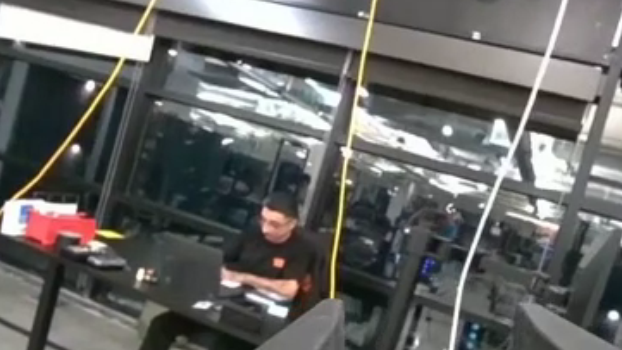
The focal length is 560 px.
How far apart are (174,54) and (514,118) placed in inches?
100.14

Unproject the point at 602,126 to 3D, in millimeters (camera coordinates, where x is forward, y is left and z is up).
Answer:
(3237, -1768, 298)

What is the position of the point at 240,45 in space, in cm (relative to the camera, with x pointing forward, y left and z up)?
(408.0, 47.5, 89.2)

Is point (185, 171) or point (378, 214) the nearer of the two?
point (378, 214)

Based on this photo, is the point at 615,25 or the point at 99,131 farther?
the point at 99,131

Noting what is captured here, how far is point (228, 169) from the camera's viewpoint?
4.128m

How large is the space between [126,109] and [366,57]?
6.203ft

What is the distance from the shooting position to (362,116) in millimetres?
3813

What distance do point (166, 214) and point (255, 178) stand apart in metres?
0.752

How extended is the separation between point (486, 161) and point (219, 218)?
1911mm

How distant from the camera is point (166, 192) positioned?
4.276 m

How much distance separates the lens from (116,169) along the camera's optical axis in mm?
4365

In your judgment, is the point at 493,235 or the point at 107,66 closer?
the point at 493,235

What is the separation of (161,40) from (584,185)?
3.199 m

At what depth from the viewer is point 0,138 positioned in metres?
4.860

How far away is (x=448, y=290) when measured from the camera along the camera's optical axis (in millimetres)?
3453

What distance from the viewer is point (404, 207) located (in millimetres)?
3637

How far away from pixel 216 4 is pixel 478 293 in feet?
8.763

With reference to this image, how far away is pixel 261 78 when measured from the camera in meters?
4.123

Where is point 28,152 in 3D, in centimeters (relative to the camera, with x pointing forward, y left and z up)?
(474.3, 222.7, 16.2)

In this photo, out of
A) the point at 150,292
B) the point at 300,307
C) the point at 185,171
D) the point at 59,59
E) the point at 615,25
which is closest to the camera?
the point at 150,292

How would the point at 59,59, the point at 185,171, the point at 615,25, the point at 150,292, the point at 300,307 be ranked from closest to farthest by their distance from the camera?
the point at 150,292, the point at 300,307, the point at 615,25, the point at 185,171, the point at 59,59

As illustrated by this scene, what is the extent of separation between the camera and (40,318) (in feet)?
9.613
